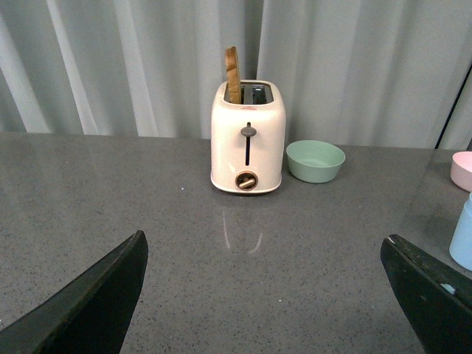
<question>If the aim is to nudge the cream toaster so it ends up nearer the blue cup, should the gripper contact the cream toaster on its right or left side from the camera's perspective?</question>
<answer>left</answer>
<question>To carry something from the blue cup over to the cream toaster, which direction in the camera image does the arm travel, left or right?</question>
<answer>left</answer>
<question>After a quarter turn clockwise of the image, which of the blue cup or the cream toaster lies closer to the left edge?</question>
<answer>the blue cup</answer>
